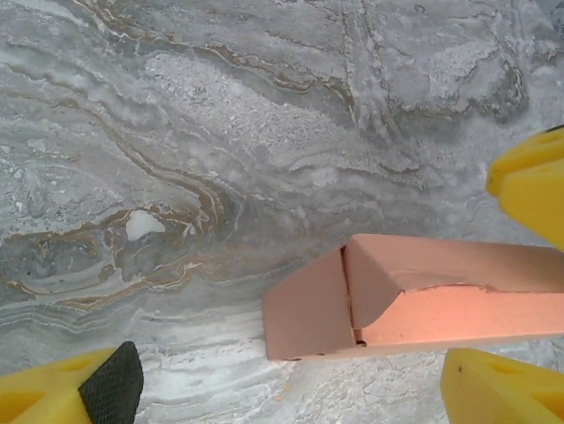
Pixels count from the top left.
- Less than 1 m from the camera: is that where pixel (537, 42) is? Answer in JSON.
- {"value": true}
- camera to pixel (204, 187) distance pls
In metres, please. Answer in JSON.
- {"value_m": 0.25}
